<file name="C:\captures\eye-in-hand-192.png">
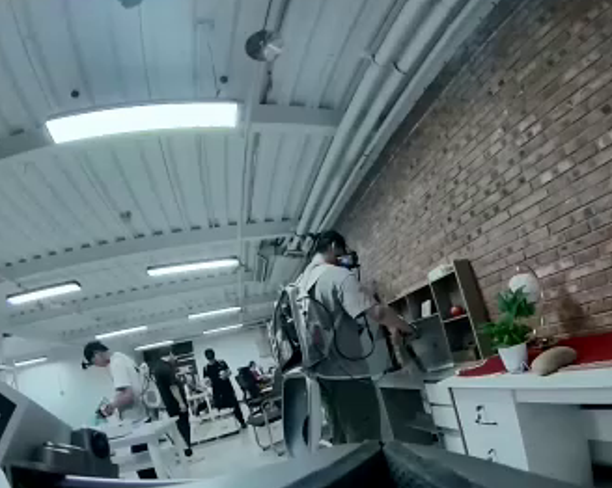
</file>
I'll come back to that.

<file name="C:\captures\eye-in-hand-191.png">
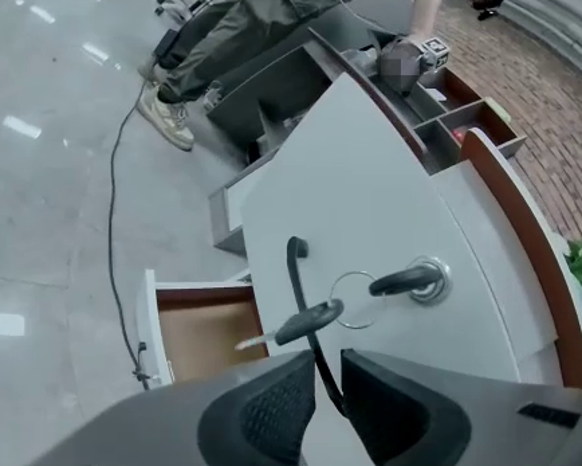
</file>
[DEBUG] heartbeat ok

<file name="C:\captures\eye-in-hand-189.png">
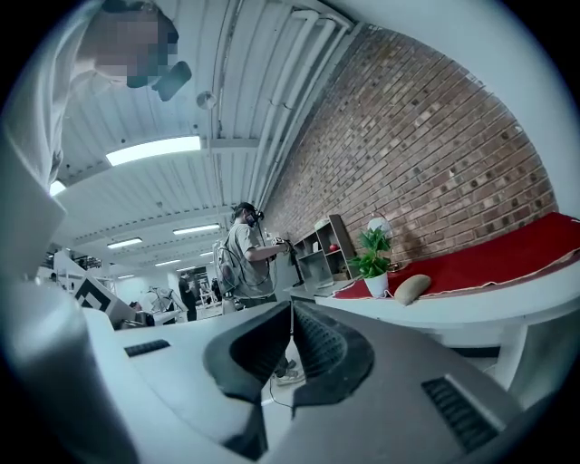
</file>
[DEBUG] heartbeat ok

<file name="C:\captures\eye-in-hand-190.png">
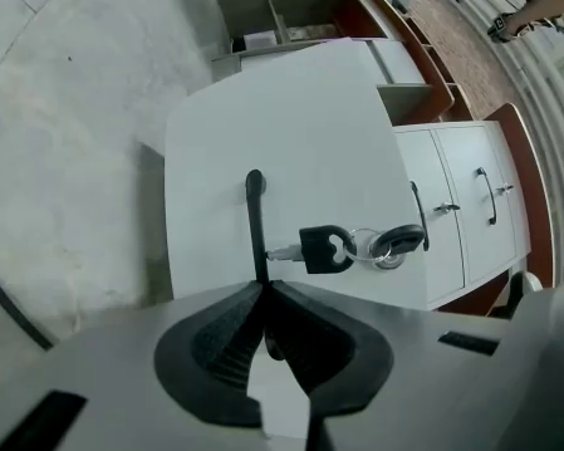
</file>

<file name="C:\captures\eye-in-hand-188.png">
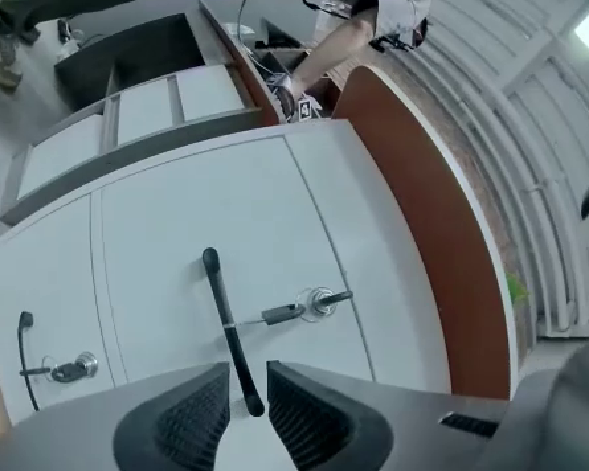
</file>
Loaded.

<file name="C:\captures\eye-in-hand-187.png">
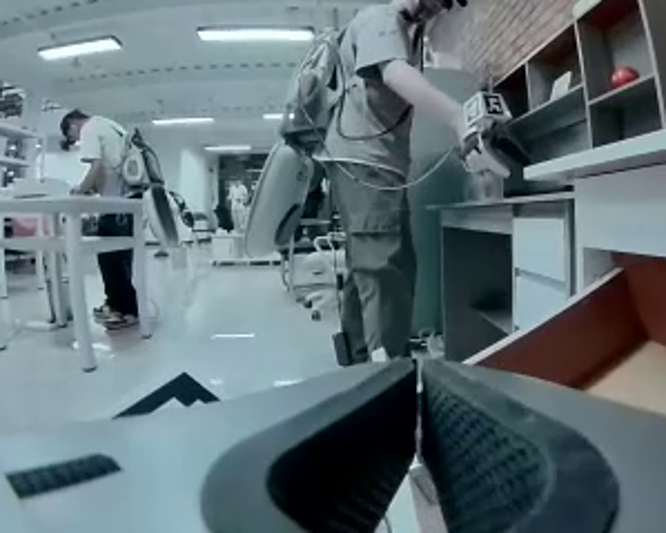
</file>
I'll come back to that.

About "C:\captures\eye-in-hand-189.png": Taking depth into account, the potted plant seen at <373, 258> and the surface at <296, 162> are 1.67m apart.
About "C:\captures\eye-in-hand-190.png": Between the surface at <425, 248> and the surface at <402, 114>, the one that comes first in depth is the surface at <425, 248>.
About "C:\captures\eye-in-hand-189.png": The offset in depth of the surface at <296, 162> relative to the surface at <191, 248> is -2.06m.
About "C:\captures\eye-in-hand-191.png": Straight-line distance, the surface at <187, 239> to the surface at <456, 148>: 1.08m.
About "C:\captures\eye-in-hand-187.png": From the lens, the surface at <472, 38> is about 1.71m away.
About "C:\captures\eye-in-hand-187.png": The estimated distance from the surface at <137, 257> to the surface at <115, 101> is 4.02m.
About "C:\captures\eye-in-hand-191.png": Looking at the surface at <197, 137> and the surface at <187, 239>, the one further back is the surface at <197, 137>.
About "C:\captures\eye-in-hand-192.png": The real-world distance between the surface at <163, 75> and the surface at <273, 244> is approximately 2.88m.
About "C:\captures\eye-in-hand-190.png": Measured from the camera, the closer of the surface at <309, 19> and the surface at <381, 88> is the surface at <381, 88>.
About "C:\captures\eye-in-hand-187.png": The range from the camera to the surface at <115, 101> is 4.42m.
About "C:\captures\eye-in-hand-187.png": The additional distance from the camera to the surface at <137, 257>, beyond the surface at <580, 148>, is 1.04m.
